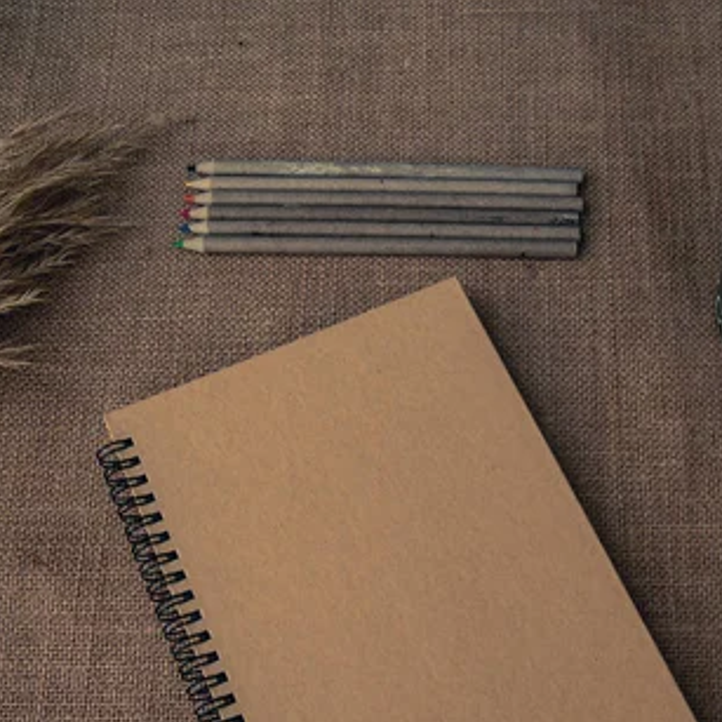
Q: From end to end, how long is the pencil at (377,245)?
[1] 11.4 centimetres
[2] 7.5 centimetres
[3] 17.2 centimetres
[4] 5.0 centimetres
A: [3]
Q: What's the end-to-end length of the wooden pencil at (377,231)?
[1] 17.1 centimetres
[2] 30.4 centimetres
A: [1]
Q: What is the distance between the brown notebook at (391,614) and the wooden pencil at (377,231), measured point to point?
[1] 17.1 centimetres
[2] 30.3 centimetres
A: [1]
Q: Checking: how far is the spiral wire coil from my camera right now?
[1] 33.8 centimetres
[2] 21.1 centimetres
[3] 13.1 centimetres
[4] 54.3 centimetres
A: [4]
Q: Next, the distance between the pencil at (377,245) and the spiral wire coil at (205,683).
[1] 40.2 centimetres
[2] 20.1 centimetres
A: [2]
